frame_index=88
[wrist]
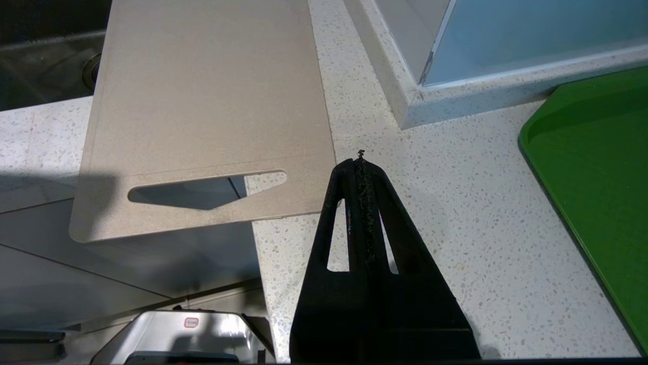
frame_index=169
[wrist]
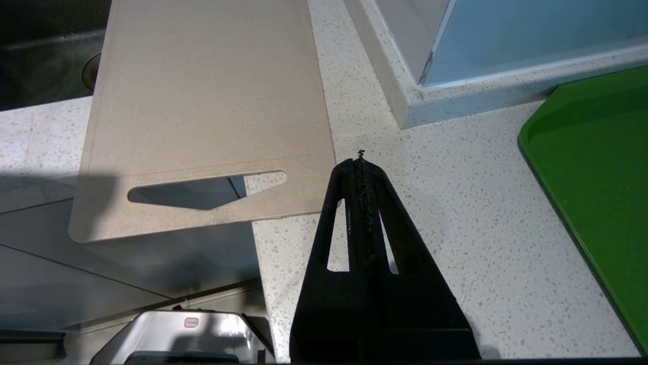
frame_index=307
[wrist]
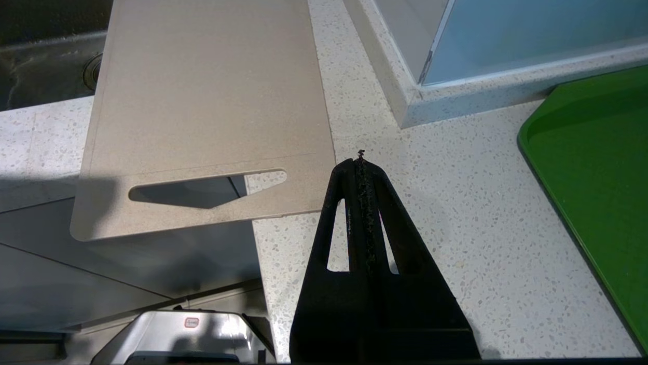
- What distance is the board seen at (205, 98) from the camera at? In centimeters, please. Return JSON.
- {"result_cm": 36.7}
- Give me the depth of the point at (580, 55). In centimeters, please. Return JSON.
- {"result_cm": 34.4}
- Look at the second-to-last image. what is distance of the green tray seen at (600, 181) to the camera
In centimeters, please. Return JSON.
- {"result_cm": 32.8}
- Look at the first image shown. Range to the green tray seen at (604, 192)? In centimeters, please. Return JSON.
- {"result_cm": 32.3}
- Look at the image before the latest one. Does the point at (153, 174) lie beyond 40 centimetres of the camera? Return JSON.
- {"result": false}
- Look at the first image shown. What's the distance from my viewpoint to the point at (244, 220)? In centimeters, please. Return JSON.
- {"result_cm": 30.5}
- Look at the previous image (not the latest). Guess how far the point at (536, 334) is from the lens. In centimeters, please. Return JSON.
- {"result_cm": 26.6}
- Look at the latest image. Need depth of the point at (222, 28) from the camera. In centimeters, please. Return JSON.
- {"result_cm": 41.4}
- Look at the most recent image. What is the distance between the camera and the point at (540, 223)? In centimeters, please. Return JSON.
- {"result_cm": 30.8}
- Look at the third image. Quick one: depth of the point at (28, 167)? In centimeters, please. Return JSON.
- {"result_cm": 33.4}
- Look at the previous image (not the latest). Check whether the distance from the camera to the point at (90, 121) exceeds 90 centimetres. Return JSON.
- {"result": false}
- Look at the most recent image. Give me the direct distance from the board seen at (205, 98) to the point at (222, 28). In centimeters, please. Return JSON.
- {"result_cm": 11.0}
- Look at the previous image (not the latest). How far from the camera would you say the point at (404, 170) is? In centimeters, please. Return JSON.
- {"result_cm": 33.0}
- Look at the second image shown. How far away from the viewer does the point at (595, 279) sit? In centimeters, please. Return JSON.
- {"result_cm": 28.7}
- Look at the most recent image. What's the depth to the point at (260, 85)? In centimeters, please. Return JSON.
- {"result_cm": 37.4}
